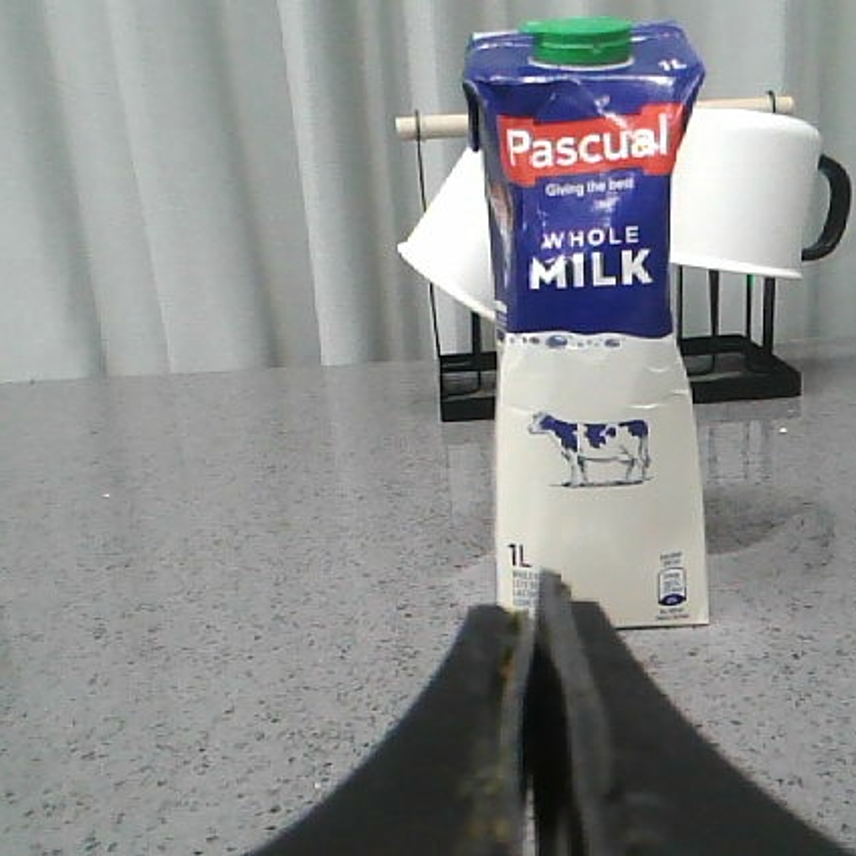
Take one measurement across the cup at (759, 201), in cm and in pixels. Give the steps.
Physical span ≈ 8.6 cm
Opposite edges: (752, 272), (769, 114)
Span in pixels = √((769 − 752)² + (272 − 114)²) = 159 px
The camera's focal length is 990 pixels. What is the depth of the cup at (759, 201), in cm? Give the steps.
Distance = focal length × physical span ÷ span in pixels = 990 × 8.6 ÷ 159 = 53.5 cm
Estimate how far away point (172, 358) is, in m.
0.78
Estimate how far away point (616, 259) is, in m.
0.29
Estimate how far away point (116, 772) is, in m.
0.29
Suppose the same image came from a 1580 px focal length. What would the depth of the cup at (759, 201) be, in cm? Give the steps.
Distance = focal length × physical span ÷ span in pixels = 1580 × 8.6 ÷ 159 = 85.5 cm
